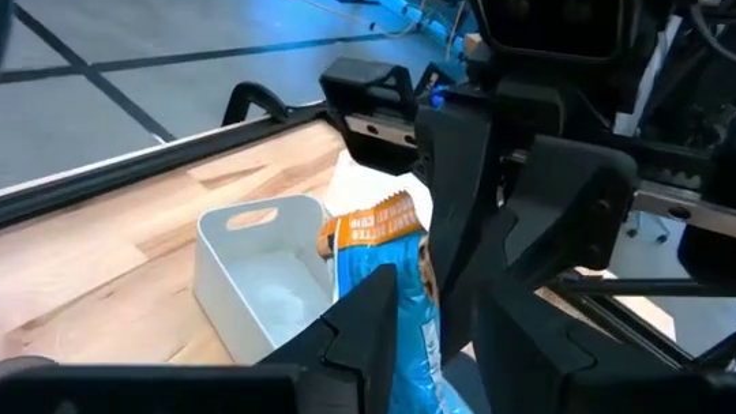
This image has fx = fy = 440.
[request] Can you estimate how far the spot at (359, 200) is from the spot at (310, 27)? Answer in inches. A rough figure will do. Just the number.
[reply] 133
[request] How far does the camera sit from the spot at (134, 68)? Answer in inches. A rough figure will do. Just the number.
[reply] 86
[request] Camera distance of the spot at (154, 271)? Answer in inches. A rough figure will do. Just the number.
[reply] 17
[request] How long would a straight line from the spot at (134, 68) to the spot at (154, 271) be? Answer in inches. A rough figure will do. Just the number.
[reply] 83
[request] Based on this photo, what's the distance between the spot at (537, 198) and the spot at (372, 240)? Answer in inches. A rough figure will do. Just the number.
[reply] 2
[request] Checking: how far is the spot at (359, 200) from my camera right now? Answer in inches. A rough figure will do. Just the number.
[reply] 22
